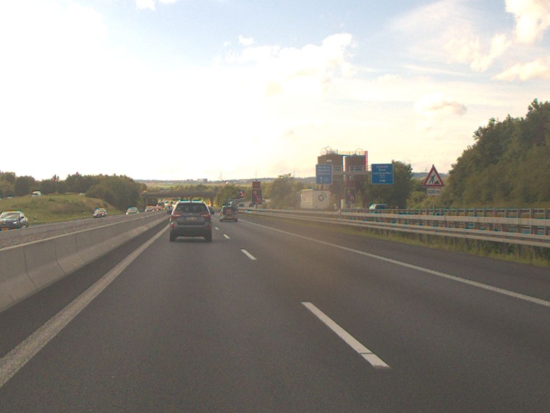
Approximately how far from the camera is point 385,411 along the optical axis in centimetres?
696

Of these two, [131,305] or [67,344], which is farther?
[131,305]

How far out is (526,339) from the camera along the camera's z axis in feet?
35.7

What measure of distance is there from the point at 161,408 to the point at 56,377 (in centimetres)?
147

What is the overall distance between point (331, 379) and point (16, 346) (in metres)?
3.61

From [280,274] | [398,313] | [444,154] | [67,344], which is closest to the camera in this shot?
[67,344]

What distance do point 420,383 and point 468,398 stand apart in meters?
0.70

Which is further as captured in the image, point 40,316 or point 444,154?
point 444,154

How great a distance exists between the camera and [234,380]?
805 cm

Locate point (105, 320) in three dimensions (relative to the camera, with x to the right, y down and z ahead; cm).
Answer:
(-229, 146, 1216)

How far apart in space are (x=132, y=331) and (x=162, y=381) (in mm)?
3115

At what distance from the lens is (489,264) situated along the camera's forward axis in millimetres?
24390

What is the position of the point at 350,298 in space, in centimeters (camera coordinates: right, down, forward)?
(125, 146, 1539)

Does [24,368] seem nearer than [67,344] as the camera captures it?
Yes

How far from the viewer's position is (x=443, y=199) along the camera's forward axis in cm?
4685

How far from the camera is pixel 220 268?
22.5 metres

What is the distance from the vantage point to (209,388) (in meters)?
7.70

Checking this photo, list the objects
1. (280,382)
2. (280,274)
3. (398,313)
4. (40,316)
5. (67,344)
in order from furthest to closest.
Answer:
(280,274) → (398,313) → (40,316) → (67,344) → (280,382)

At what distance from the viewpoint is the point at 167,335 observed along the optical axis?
10.8m

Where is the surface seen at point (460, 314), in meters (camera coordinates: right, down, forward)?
(2.65, 1.47, 13.31)

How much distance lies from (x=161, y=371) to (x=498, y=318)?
6011 millimetres

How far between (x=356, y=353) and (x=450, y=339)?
170 centimetres

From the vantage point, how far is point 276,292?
16592 mm
